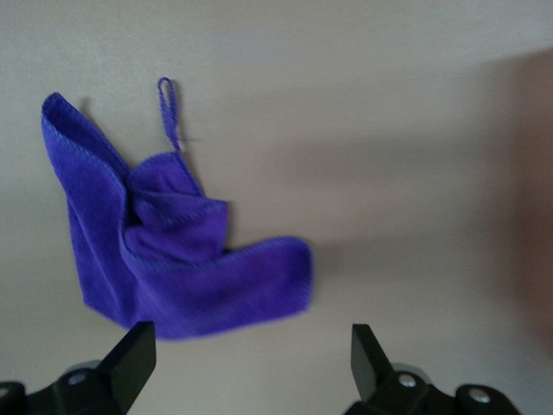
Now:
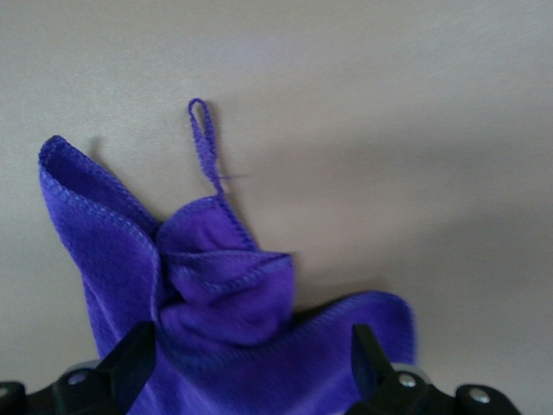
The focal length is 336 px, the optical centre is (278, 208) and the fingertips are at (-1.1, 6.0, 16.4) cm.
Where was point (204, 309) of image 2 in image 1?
[157, 233]
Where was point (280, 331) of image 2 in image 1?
[213, 256]
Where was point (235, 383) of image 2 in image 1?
[174, 284]
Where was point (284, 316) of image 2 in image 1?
[218, 245]
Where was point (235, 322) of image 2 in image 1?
[179, 245]
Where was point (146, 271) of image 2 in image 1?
[116, 202]
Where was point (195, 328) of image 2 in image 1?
[149, 243]
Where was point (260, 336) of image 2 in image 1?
[197, 257]
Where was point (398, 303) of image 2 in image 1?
[304, 247]
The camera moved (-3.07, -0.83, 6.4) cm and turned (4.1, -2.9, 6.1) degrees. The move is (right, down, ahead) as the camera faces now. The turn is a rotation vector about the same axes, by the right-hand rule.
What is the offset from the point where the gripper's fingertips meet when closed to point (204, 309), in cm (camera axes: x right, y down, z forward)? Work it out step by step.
Same point in image 1: (157, 233)
Lens distortion: small
With the camera's turn undone = (157, 233) rotated by (-4.1, 2.9, -6.1) degrees = (179, 268)
Parallax in y = 268 - 309 = -41 px
Pixels from centre = 268 - 208 = 60 px
Depth = (focal length · move down - pixels from centre · move ahead) / parallax = (336 · (-0.83) - 60 · 6.4) / (-41) = (-278.88 - 384) / (-41) = -662.88 / (-41) = 16.2 cm
Right of the camera = (x - centre x) · depth / focal length = (204 - 278) · 16.2 / 336 = -3.6 cm
Down from the camera = (y - centre y) · depth / focal length = (309 - 208) · 16.2 / 336 = 4.9 cm
From the fingertips = (right, down, depth) - fingertips = (-3.6, 4.9, 16.2) - (-1.1, 6.0, 16.4) = (-2.5, -1.1, -0.2) cm
Between the fingers? maybe
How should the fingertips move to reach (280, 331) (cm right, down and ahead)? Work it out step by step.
Same point in image 1: (213, 256)
Lens distortion: small
With the camera's turn undone = (213, 256) rotated by (-4.1, 2.9, -6.1) degrees = (236, 286)
Parallax in y = 286 - 331 = -45 px
Pixels from centre = 286 - 208 = 78 px
Depth = (focal length · move down - pixels from centre · move ahead) / parallax = (336 · (-0.83) - 78 · 6.4) / (-45) = (-278.88 - 499.2) / (-45) = -778.08 / (-45) = 17.3 cm
Right of the camera = (x - centre x) · depth / focal length = (280 - 278) · 17.3 / 336 = 0.1 cm
Down from the camera = (y - centre y) · depth / focal length = (331 - 208) · 17.3 / 336 = 6.3 cm
From the fingertips = (right, down, depth) - fingertips = (0.1, 6.3, 17.3) - (-1.1, 6.0, 16.4) = (1.2, 0.3, 0.9) cm
Between the fingers? maybe
